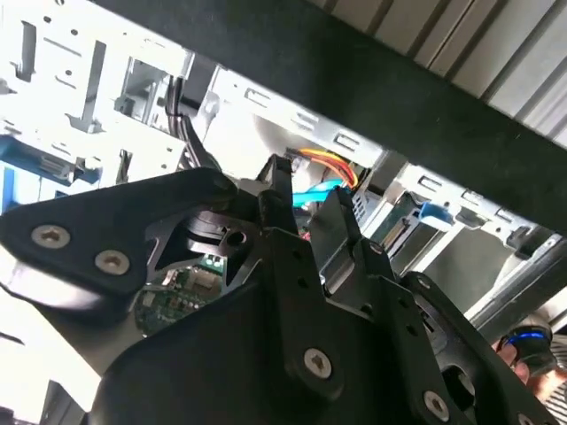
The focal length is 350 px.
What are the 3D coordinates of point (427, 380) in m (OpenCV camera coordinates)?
(0.030, 0.035, 0.071)

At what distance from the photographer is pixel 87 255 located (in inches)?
2.65

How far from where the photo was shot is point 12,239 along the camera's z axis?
6.3 centimetres

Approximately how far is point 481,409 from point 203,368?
69 millimetres

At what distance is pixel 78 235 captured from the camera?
70 mm

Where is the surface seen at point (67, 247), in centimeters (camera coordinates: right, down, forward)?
(-4.1, 0.7, 6.7)

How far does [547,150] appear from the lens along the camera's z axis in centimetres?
15.3

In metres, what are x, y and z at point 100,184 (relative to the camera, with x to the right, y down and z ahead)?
(-0.095, -0.014, 0.183)

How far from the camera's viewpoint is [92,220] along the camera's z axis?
0.075 metres

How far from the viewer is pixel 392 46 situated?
0.960 ft

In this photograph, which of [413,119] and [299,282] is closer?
[299,282]

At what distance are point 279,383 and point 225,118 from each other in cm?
29.8

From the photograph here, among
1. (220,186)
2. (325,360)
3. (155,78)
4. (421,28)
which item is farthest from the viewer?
(421,28)

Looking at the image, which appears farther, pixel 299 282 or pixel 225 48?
pixel 225 48

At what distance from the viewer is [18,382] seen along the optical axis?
288 mm

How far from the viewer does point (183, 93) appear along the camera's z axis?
0.152 m

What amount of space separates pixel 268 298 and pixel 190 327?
1.9 cm

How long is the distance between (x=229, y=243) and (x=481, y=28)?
0.968ft

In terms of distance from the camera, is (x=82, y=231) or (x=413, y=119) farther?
(x=413, y=119)

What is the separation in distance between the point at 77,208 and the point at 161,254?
0.088ft

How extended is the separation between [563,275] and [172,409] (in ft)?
0.710

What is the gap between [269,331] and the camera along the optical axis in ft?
0.232

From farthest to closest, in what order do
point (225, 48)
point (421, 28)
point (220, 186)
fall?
1. point (421, 28)
2. point (225, 48)
3. point (220, 186)
